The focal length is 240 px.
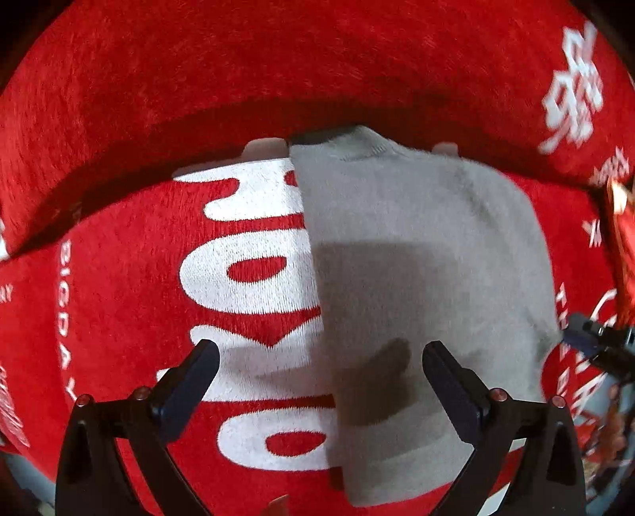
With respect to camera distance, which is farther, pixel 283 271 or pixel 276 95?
pixel 283 271

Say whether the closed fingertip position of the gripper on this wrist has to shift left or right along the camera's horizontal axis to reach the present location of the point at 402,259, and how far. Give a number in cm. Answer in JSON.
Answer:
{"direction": "right", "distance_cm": 6.1}

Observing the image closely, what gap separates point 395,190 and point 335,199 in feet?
0.165

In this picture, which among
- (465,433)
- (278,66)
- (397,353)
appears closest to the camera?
(465,433)

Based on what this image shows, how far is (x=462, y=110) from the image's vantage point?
0.140 metres

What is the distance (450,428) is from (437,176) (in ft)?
0.687

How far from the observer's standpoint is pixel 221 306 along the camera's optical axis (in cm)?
17.9

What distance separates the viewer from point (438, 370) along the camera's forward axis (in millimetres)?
95

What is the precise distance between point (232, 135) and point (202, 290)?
12.6cm

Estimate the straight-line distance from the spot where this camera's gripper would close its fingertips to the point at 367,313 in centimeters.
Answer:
4.4

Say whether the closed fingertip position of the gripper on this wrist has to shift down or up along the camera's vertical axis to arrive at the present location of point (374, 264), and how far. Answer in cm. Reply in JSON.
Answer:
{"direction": "up", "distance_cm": 3.7}

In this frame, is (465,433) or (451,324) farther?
(451,324)

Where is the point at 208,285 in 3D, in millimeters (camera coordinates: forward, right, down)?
(183, -88, 14)

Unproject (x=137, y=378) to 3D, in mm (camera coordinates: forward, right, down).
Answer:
(158, -161, 98)

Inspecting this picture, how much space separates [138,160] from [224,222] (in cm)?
10.3

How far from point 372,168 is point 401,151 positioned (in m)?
0.034

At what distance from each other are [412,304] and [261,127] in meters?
0.171

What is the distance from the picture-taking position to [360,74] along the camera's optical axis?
0.384 ft

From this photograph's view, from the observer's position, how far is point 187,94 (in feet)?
0.361

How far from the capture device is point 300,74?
0.377ft

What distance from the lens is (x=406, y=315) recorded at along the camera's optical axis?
0.157 meters

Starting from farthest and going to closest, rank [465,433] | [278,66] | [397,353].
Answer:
[397,353] → [278,66] → [465,433]

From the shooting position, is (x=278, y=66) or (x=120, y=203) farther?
(x=120, y=203)

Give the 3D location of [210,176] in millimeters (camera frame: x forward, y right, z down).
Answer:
(207, -103, -88)

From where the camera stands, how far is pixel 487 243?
0.589ft

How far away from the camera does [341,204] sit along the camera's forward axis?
18.5cm

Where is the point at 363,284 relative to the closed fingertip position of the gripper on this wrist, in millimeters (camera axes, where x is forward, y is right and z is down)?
(34, 31, -24)
